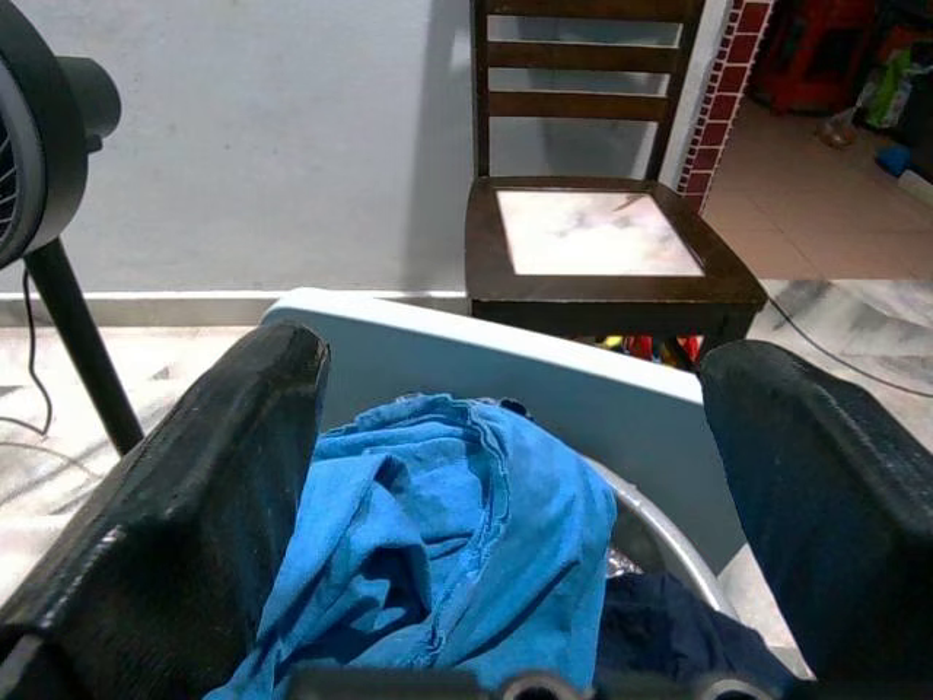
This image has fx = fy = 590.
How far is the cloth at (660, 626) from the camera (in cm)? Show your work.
Physical size ≈ 7.8 cm
Endpoints: (601, 621), (760, 636)
Apparent size = √((760 − 601)² + (636 − 621)²) = 160 px
Distance = focal length × physical size ÷ apparent size = 590 × 7.8 ÷ 160 = 28.8 cm
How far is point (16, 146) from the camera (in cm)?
43.4
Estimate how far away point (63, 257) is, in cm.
63.1
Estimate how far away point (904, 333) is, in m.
1.47
